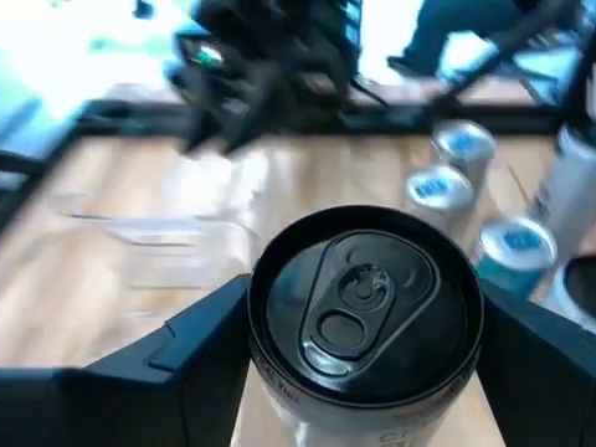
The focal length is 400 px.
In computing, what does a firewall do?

A firewall monitors network traffic and blocks connections that break its security rules.

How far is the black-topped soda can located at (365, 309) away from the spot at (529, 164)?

About 21.4 inches

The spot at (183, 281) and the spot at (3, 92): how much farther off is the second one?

About 90.5 inches

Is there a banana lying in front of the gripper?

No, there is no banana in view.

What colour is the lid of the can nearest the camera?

Black

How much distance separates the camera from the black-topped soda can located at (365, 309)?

About 3.8 inches

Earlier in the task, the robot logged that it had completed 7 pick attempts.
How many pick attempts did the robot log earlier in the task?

7 pick attempts

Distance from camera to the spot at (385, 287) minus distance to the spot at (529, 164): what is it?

About -17.2 inches

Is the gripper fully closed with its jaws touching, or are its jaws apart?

Open, jaws apart around a can

